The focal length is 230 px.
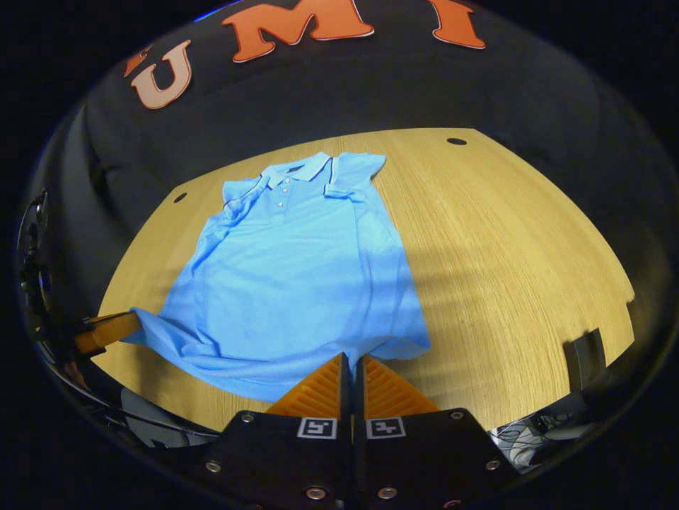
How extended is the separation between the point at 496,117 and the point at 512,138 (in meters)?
0.09

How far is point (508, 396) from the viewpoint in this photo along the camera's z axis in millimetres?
117

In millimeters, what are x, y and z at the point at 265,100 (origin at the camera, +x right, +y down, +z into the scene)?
(-201, -465, 446)

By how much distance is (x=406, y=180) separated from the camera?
351mm

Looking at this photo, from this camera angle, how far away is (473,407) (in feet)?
0.40

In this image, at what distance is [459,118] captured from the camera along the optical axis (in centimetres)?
47.7

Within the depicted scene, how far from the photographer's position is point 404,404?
8.1 cm

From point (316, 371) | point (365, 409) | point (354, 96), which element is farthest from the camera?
point (354, 96)

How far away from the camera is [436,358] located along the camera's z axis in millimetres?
165

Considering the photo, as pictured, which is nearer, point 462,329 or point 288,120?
point 462,329

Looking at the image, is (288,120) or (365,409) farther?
(288,120)

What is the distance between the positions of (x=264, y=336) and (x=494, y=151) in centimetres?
60.1

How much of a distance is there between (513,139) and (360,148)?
491 millimetres

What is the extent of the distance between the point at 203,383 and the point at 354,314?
195 millimetres

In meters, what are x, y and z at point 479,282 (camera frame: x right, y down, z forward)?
(0.145, 0.032, 0.202)

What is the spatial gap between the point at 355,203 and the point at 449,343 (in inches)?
9.68

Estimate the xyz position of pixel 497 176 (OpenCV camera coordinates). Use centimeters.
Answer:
(28.9, -16.9, 32.0)

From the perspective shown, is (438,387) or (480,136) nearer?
(438,387)

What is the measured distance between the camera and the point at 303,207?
349 mm

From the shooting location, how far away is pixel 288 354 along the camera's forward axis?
0.19m

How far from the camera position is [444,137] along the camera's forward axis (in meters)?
0.47

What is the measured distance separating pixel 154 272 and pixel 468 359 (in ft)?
1.70

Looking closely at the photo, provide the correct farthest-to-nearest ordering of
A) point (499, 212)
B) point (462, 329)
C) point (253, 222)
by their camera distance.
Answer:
point (253, 222) > point (499, 212) > point (462, 329)
